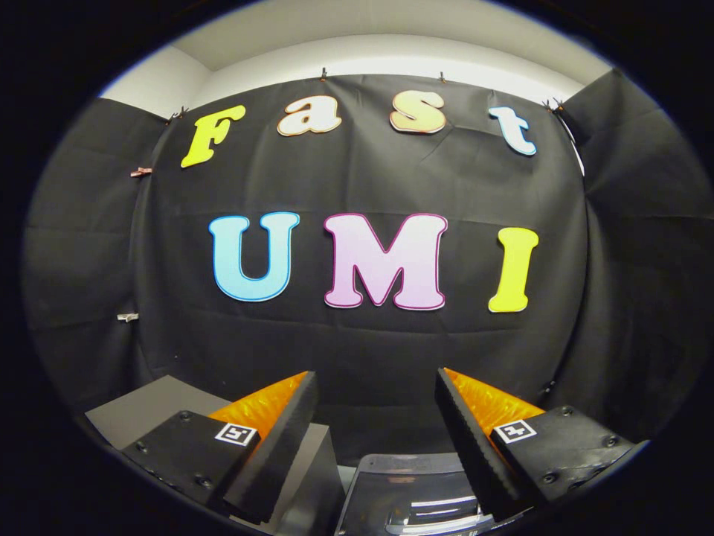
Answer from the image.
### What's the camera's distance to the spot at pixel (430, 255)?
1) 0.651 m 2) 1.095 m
1

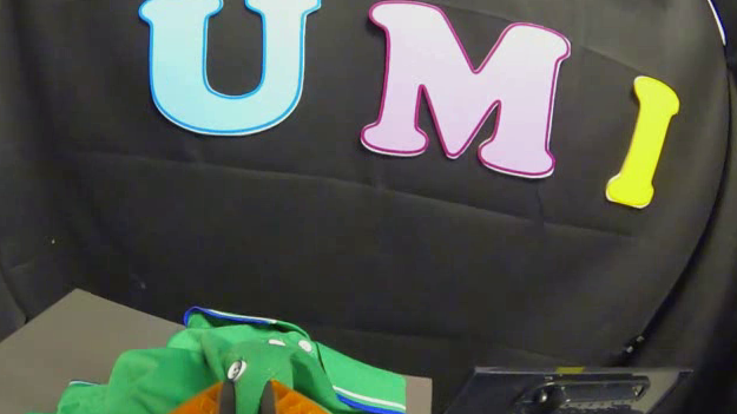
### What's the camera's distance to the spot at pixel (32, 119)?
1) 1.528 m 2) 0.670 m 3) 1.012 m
2

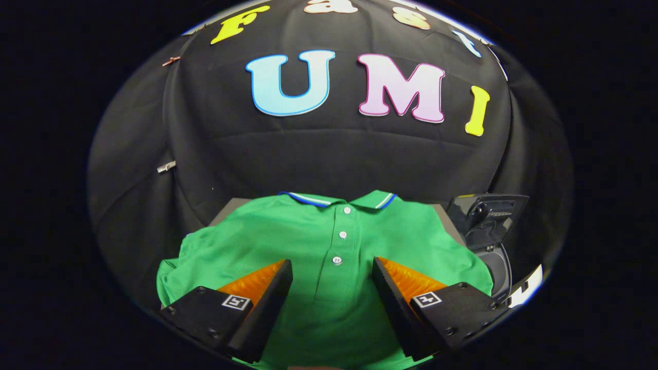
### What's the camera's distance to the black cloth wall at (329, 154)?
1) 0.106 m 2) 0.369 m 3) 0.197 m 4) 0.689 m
4

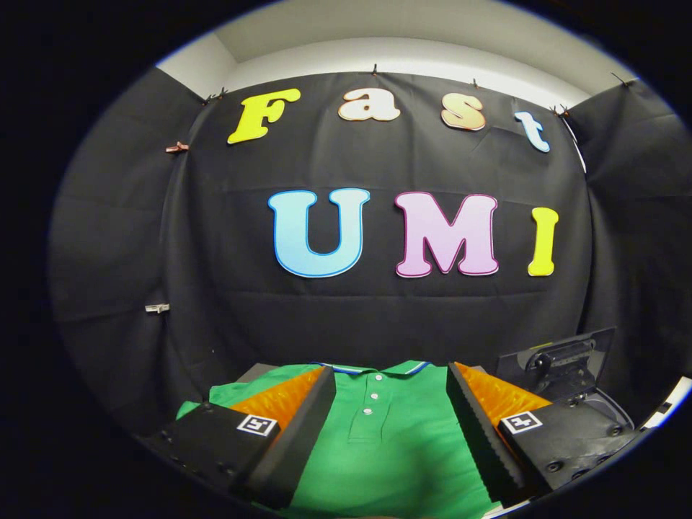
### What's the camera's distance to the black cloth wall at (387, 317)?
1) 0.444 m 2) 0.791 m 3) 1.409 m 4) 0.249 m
2

